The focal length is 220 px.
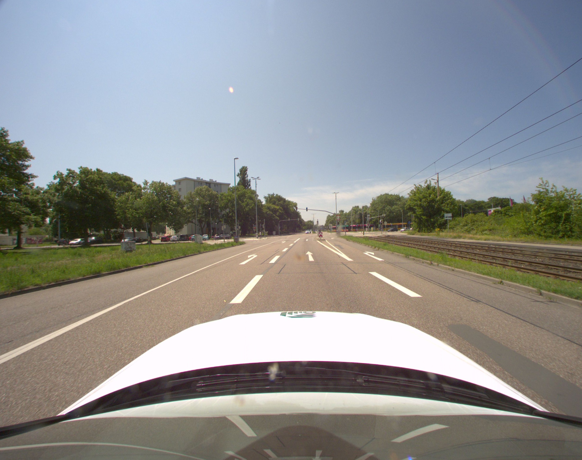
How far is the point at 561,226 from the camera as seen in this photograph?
733 inches

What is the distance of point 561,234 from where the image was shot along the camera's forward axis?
18.7m

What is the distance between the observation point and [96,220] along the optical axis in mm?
38994

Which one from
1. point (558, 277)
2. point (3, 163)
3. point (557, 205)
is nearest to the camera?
point (558, 277)

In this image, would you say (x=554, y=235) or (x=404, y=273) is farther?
(x=554, y=235)

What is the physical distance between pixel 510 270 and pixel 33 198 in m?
54.5

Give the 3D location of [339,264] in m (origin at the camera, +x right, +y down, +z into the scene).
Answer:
(1.97, 1.55, 9.54)

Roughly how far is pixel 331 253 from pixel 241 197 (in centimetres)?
6667

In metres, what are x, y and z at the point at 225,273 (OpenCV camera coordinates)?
(-2.74, 1.71, 8.53)

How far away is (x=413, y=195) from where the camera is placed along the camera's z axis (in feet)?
138

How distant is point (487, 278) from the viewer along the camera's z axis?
21.4 feet

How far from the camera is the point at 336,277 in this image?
700 cm

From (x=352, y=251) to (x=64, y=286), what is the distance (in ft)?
48.2

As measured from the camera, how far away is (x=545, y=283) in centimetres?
535

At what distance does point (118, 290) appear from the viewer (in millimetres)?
6541

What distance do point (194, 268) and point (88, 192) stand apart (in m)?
41.6

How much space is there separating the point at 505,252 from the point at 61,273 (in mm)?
22465

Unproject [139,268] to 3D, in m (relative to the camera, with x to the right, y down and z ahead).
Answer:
(-8.18, 2.05, 11.45)

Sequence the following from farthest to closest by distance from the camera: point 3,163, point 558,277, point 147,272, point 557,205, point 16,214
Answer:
point 16,214, point 3,163, point 557,205, point 147,272, point 558,277

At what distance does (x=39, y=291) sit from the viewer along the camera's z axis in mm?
7216

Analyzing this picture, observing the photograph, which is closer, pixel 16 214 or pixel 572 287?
pixel 572 287

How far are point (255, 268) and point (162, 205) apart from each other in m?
36.8

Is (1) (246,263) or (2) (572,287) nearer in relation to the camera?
(2) (572,287)
